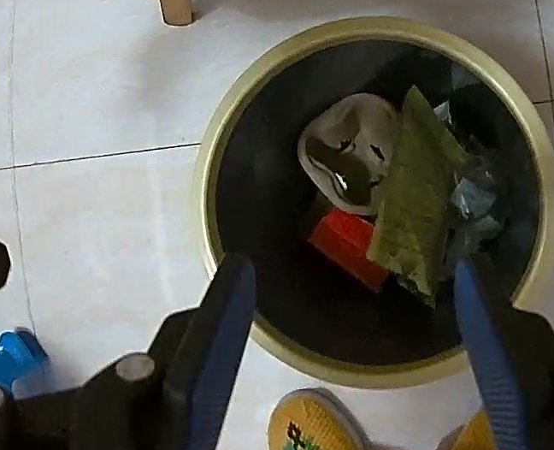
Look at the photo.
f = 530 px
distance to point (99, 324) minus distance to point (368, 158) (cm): 27.8
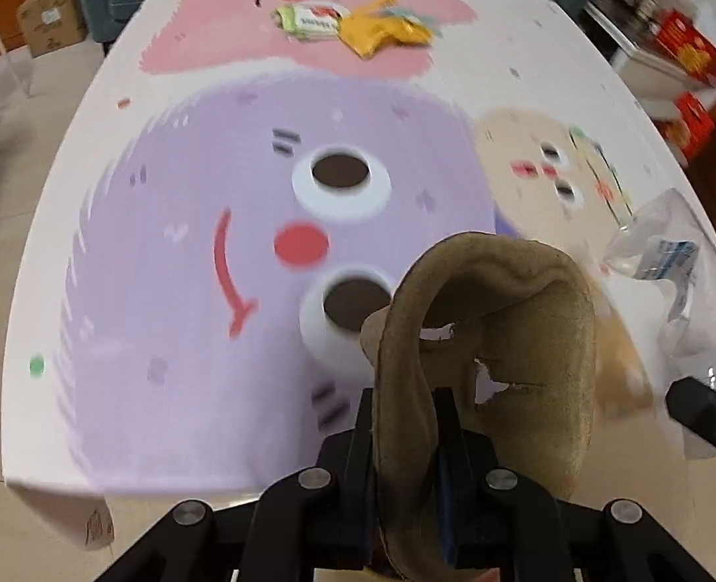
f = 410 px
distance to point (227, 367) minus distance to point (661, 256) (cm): 6.5
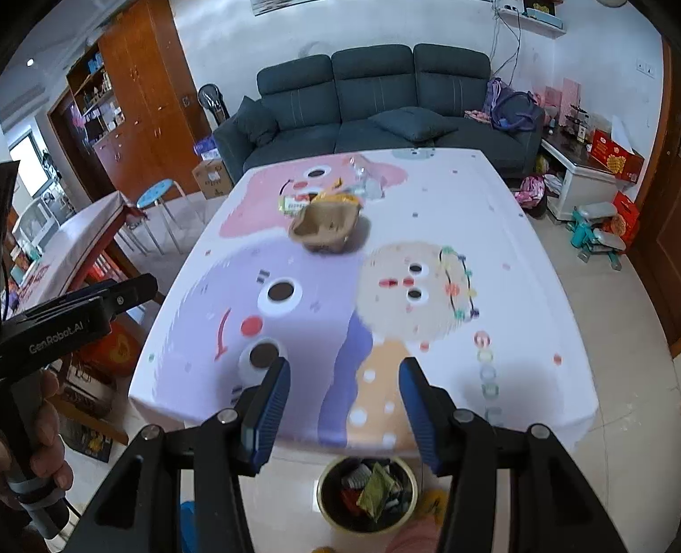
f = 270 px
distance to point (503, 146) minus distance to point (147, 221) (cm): -91.2
